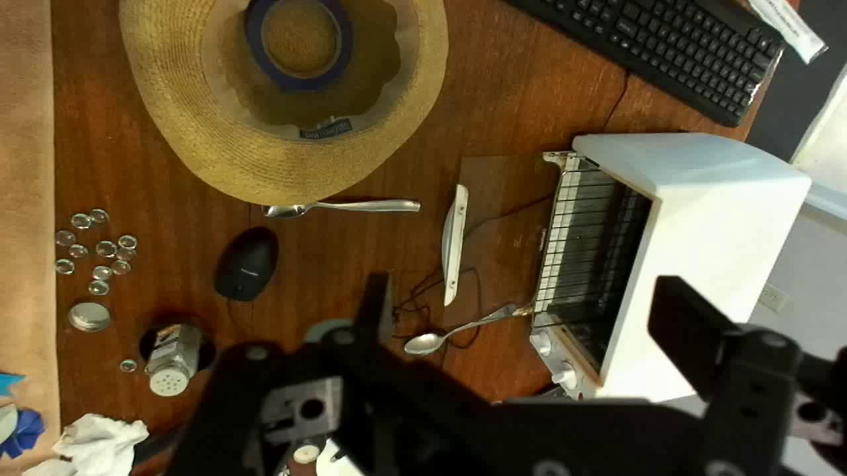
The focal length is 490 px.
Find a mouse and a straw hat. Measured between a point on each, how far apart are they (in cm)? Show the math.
Mouse: pixel (249, 265), depth ≈ 61.3 cm
Straw hat: pixel (278, 164), depth ≈ 47.6 cm
Offset in the image plane ≈ 13.2 cm
Depth offset = 61.3 − 47.6 = 13.7 cm
Total distance = √(offset in the image plane² + depth offset²) = √(13.2² + 13.7²) = 19.0 cm
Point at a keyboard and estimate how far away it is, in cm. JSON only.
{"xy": [662, 46], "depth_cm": 64.9}
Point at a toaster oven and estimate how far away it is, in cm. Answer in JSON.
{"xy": [721, 218], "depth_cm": 60.1}
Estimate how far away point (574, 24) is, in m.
0.600
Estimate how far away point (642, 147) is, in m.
0.658
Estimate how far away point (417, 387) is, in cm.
9.1
